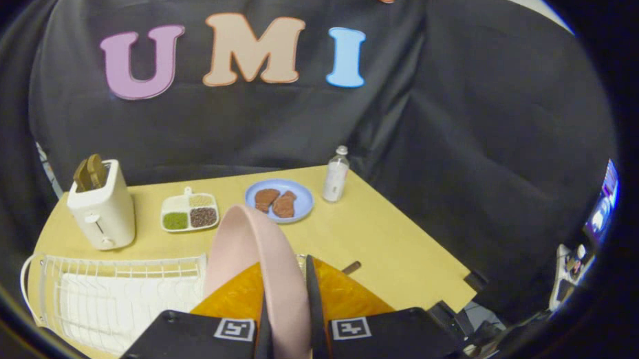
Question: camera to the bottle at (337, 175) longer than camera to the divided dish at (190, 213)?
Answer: yes

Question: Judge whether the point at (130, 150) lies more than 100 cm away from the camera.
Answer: no

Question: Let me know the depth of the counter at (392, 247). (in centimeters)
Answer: 57.8 cm

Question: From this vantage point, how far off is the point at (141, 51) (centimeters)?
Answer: 45.9 cm

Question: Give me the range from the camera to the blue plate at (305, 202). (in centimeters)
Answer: 68.9 cm

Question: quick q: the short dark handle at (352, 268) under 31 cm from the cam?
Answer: no

